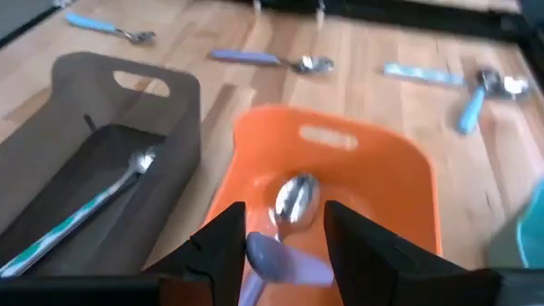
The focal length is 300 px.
Tell me the end-effector-frame translation to the teal-handled spoon at (23, 261).
1: right 18.7 cm, then up 8.9 cm, then forward 8.2 cm 2: left 18.7 cm, then down 8.9 cm, then forward 8.2 cm 3: left 18.7 cm, then up 8.9 cm, then forward 8.2 cm 4: right 18.7 cm, then down 8.9 cm, then forward 8.2 cm
2
Would the hand remain short of the light blue handle at (470, 117) following a 50 cm forward move along its axis?
1: No 2: Yes
1
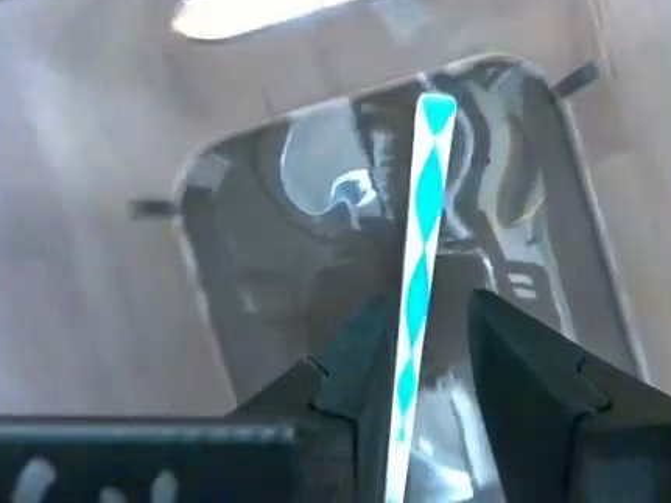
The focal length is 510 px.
Tell me the end-effector-frame translation to the teal-and-white twisted handle at (436, 105).
1: right 0.4 cm, then down 3.8 cm, then forward 5.9 cm 2: right 0.4 cm, then up 3.8 cm, then forward 5.9 cm
2
